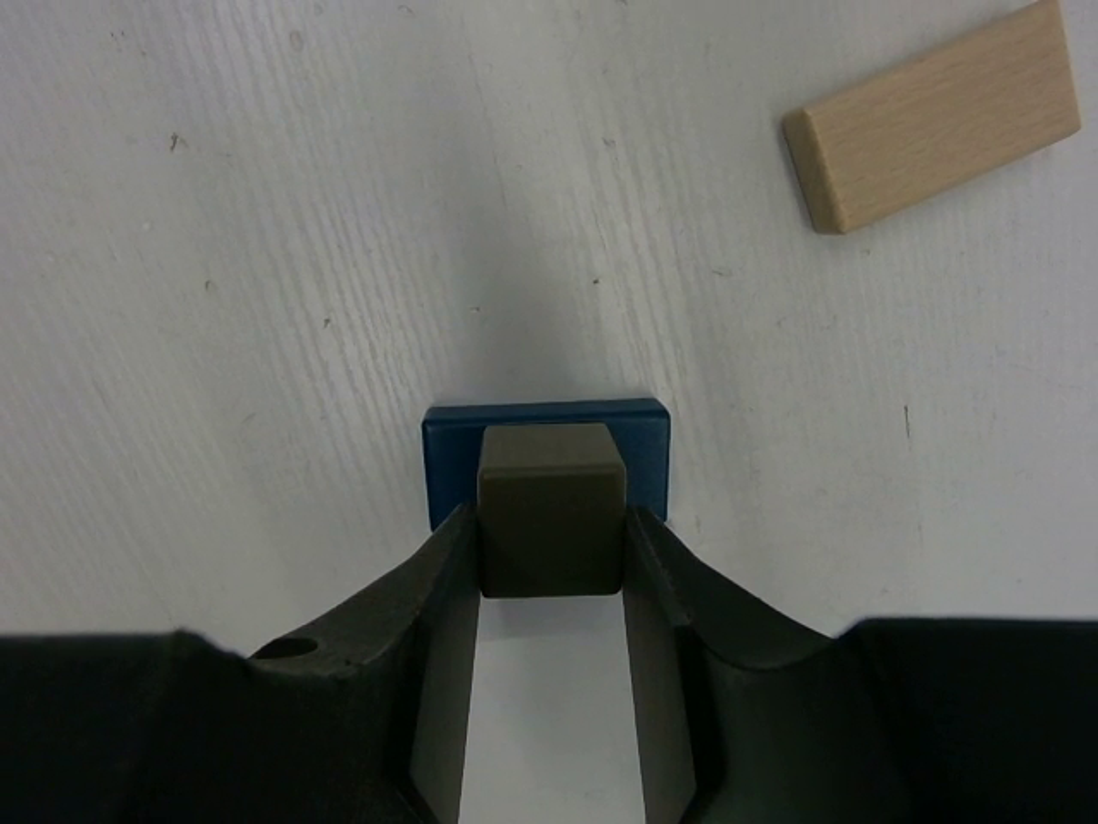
width across the small olive-brown cube: 2.9 cm
3D dist the small olive-brown cube at x=549, y=498 to the tan wooden plank at x=935, y=117: 11.7 cm
camera range to the tan wooden plank: 14.5 cm
deeper object, the flat dark blue wooden block vs the small olive-brown cube: the flat dark blue wooden block
spatial distance the white table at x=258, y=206 to the flat dark blue wooden block at x=546, y=414: 8.1 cm
